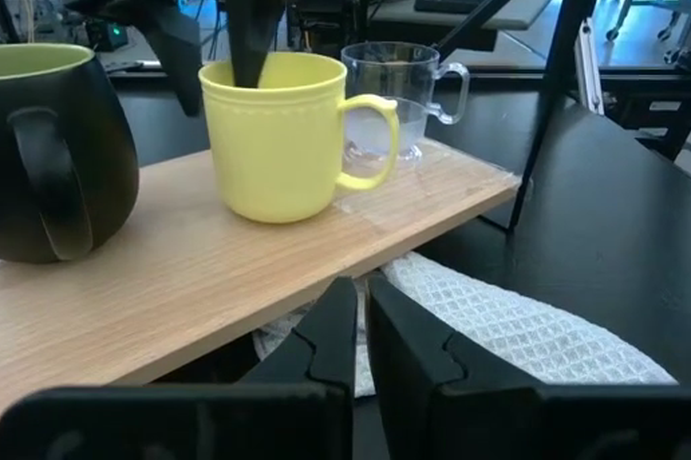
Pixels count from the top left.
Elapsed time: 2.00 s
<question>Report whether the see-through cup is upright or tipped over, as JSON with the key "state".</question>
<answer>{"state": "upright"}</answer>
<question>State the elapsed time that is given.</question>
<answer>The elapsed time is 2.00 s.</answer>
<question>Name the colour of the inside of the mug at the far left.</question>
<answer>Light green</answer>
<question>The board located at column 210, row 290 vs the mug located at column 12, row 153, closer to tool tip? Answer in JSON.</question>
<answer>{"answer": "board"}</answer>
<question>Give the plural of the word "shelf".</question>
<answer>Shelves</answer>
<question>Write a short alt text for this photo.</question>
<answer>Robot grippers work near three cups lined up on a wooden board, with a textured cloth beneath it.</answer>
